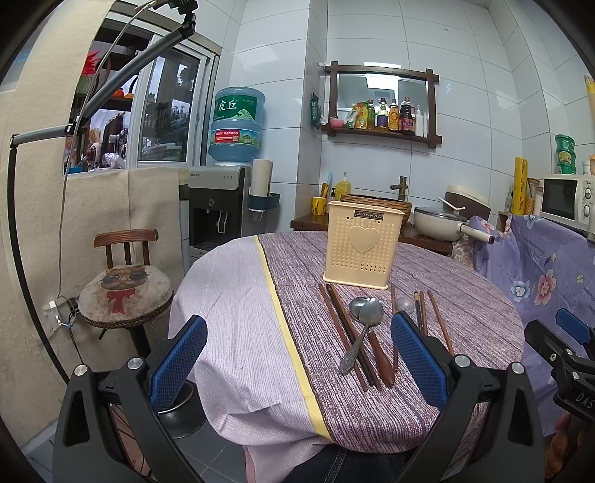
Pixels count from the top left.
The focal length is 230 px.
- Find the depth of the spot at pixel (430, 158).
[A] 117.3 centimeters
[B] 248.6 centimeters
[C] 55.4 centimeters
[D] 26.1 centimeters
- [A] 117.3 centimeters
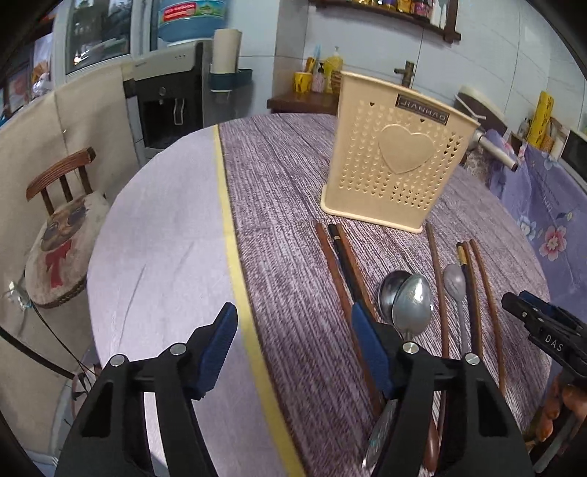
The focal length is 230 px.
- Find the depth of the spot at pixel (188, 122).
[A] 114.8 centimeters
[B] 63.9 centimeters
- [B] 63.9 centimeters
